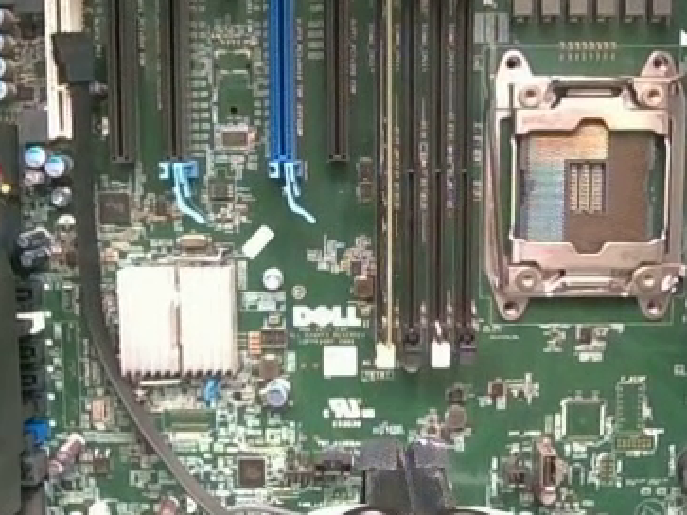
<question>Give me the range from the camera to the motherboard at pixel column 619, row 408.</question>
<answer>around 11.8 inches</answer>
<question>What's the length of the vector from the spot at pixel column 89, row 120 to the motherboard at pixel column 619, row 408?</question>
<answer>around 9.2 inches</answer>
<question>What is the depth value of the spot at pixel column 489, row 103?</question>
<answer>around 11.1 inches</answer>
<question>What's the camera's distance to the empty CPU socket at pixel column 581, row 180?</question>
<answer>around 11.2 inches</answer>
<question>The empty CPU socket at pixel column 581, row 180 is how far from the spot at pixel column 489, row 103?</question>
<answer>around 1.8 inches</answer>
